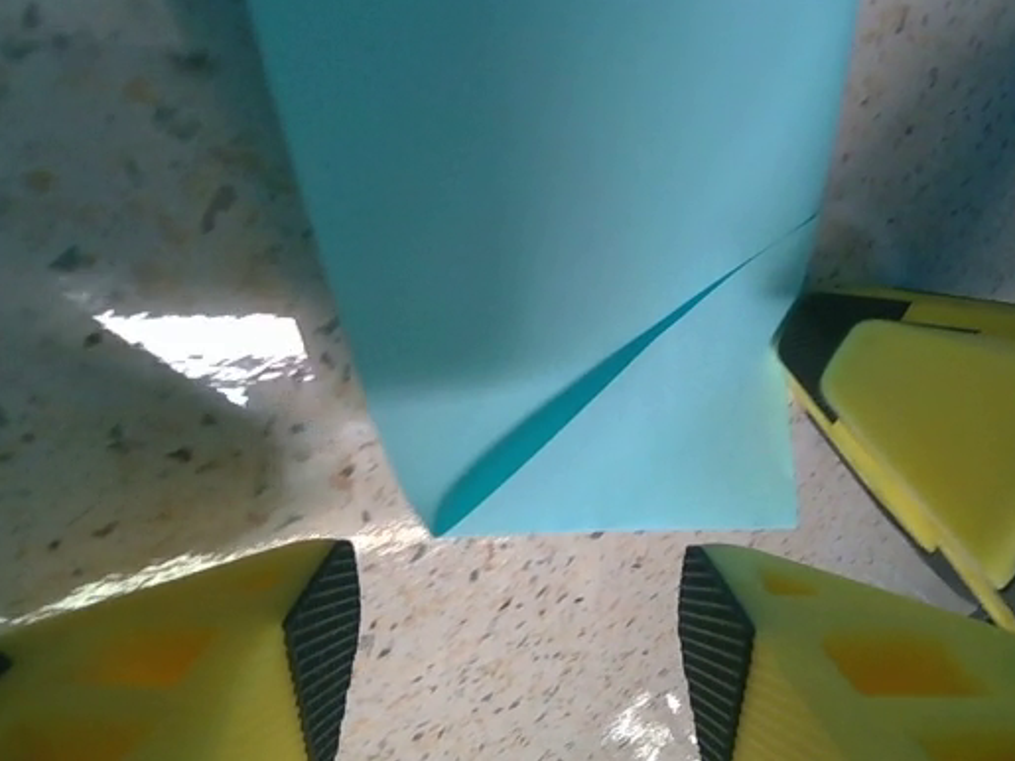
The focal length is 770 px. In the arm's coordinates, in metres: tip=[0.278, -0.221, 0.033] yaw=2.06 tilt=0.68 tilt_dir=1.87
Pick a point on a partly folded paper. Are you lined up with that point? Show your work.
Partly folded paper: pixel (548, 178)
Where the gripper would land, going straight down: (415, 463)
Gap right in the image: about 0.022 m
Gap up in the image: about 0.038 m
Image right, in the arm's axes = (cos(yaw), sin(yaw)) = (cos(2.06), sin(2.06)) = (-0.470, 0.883)
Image up, in the arm's axes = (-sin(yaw), cos(yaw)) = (-0.883, -0.470)
Move = gap right * image right + gap up * image up = 0.022 * (-0.470, 0.883) + 0.038 * (-0.883, -0.470) = (-0.044, 0.002) m
New position = tip + move = (0.278, -0.221) + (-0.044, 0.002) = (0.234, -0.219) m
Length of the move = sqrt((-0.044)^2 + 0.002^2) = 0.044 m
Lined up (within 0.02 m)? 0.044 >= 0.02, so no
